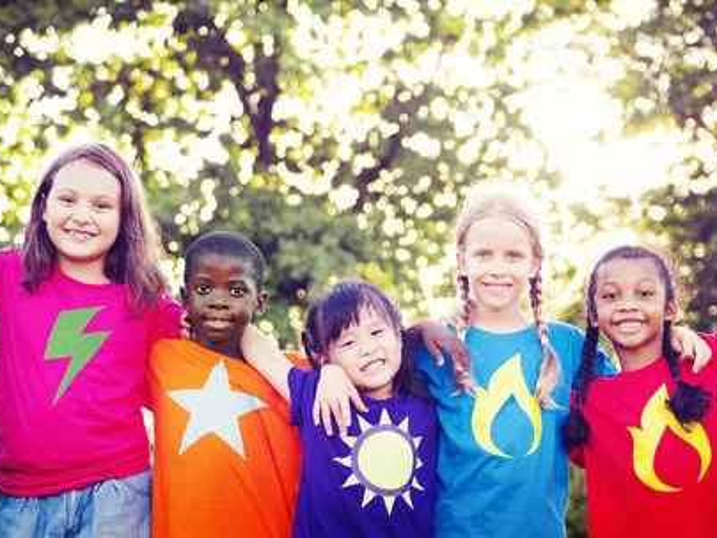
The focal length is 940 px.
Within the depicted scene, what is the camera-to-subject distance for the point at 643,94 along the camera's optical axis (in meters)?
8.84

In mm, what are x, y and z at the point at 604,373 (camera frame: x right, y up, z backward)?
(898, -383, -3419)

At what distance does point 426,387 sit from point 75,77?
5429 millimetres

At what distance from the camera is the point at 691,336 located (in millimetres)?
3279

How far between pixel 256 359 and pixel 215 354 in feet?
0.49

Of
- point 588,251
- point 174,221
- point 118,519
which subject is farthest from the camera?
point 588,251

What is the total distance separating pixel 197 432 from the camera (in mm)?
3238

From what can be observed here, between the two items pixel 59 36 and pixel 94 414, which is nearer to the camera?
pixel 94 414

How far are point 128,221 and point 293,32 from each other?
15.3 feet

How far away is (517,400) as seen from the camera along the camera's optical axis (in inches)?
128

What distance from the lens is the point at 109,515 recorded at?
3.05m

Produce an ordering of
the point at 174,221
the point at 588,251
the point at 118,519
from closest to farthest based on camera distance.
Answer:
the point at 118,519
the point at 174,221
the point at 588,251

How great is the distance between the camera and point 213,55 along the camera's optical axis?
8.35 meters

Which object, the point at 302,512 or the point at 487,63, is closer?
the point at 302,512

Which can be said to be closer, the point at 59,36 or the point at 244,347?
the point at 244,347

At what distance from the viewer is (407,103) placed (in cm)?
837

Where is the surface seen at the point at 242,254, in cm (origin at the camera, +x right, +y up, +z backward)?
(-43, 5, -348)

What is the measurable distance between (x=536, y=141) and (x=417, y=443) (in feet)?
17.9

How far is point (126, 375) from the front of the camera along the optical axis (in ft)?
10.7

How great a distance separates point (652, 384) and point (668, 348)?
0.49 ft

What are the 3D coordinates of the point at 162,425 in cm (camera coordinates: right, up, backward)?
(-69, -55, -330)

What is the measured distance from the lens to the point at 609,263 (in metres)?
3.40

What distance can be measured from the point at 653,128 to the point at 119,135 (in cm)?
501
